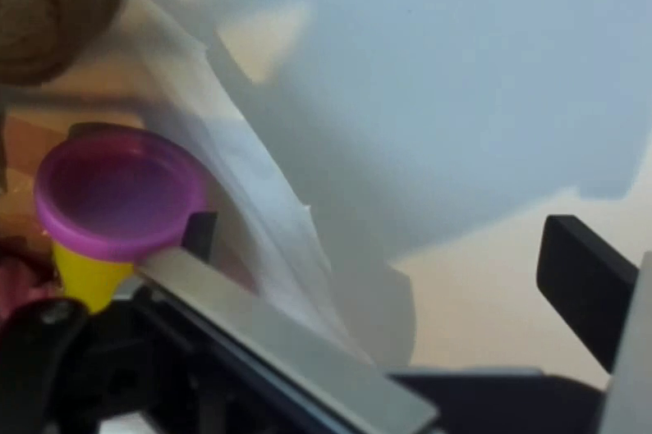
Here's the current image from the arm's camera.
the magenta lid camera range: 7.2 inches
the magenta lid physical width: 1.9 inches
